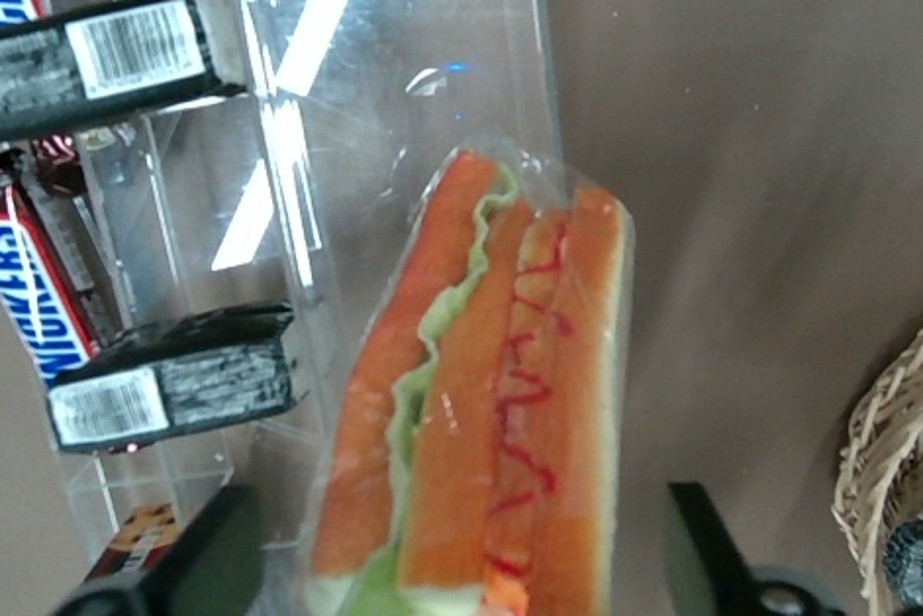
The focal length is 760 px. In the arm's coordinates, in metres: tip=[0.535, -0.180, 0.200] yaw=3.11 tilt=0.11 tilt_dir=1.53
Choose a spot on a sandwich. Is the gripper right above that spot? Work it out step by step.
Sandwich: at (479, 414)
Going straight down, the gripper lands at: (468, 496)
Error right in the picture ≈ 0.004 m
Error up in the picture ≈ 0.028 m
Picture right, in the arm's axes = (cos(yaw), sin(yaw)) = (cos(3.11), sin(3.11)) = (-1.000, 0.032)
Picture up, in the arm's axes = (-sin(yaw), cos(yaw)) = (-0.032, -1.000)
Move = error right * picture right + error up * picture up = 0.004 * (-1.000, 0.032) + 0.028 * (-0.032, -1.000) = (-0.005, -0.028) m
Goal = tip + move = (0.535, -0.180) + (-0.005, -0.028) = (0.530, -0.208) m
Length of the move = sqrt((-0.005)^2 + (-0.028)^2) = 0.028 m
Lined up (within 0.02 m)? 0.028 >= 0.02, so no
